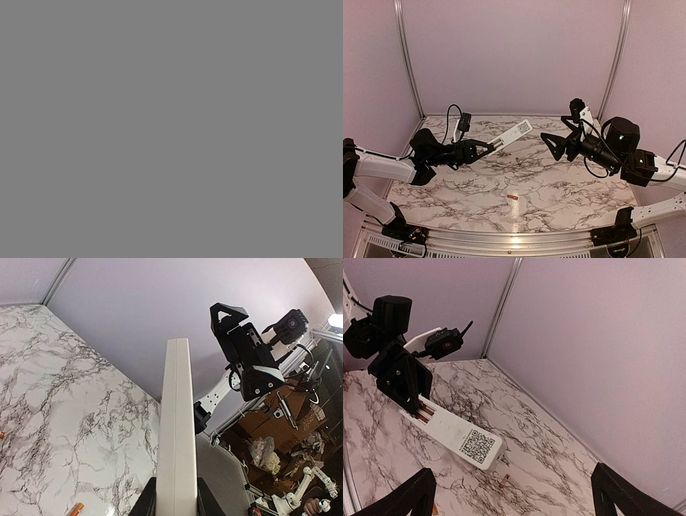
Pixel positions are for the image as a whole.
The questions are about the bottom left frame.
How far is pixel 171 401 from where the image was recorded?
4.57 inches

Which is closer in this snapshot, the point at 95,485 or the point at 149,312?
the point at 95,485

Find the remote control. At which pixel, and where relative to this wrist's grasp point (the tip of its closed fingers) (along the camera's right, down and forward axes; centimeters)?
[176, 435], offset (0.0, -2.8, 0.6)

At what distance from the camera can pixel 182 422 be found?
0.105 metres

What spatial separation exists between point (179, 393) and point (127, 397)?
0.504 metres

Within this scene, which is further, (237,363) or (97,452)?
(97,452)

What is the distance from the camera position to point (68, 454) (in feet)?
0.949

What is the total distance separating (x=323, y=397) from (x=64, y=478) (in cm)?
369.1

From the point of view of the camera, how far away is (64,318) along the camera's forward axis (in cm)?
65.1

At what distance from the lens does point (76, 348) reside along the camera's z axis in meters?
0.563

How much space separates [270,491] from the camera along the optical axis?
2.346 meters

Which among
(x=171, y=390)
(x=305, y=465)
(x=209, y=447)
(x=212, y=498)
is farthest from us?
(x=305, y=465)

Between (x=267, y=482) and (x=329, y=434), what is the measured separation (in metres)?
1.666

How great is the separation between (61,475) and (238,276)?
81.0 cm

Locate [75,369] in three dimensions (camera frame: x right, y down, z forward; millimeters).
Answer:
(-298, -63, 484)

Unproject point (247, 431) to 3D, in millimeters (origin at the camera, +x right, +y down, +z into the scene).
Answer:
(999, 560, 2303)

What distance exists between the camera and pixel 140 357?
2.345ft

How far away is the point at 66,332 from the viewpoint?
1.918 feet
